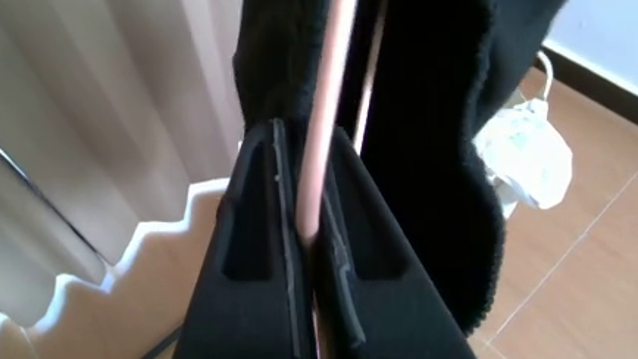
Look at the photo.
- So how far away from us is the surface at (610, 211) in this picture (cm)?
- It's 139.3 centimeters away.
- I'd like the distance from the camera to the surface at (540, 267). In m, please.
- Its depth is about 1.303 meters.
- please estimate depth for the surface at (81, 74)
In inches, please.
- The camera is 35.6 inches from the surface at (81, 74).
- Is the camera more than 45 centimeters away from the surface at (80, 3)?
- Yes
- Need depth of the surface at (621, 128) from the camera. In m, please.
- Estimated at 1.549 meters.
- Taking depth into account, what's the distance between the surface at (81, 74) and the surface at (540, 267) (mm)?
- It's about 1189 millimeters.
